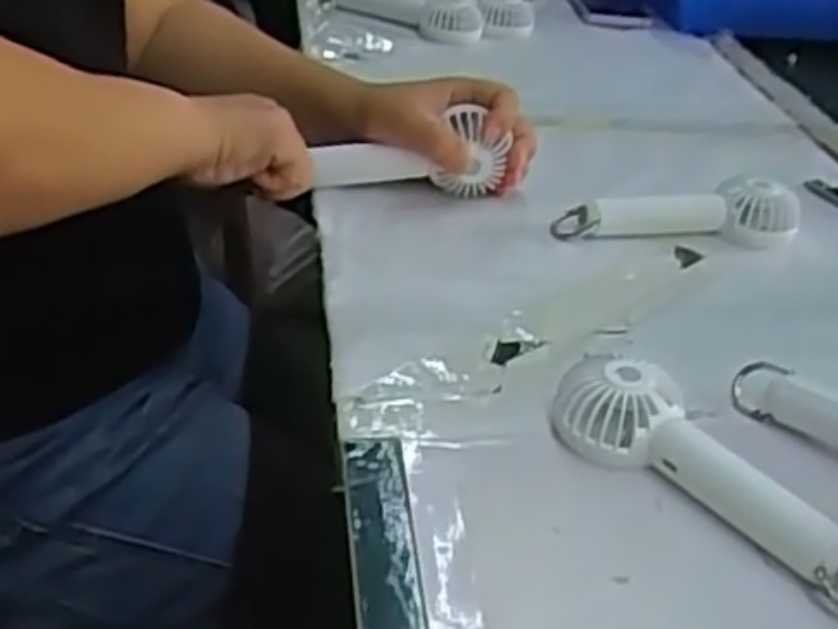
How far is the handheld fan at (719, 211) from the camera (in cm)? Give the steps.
Opposite edges: (556, 218), (797, 229)
True size ≈ 15.4 cm
Size in pixels = √((797 − 556)² + (229 − 218)²) = 241 px
Focal length ≈ 1070 px
Distance from the camera = focal length × true size ÷ size in pixels = 1070 × 15.4 ÷ 241 = 68.4 cm
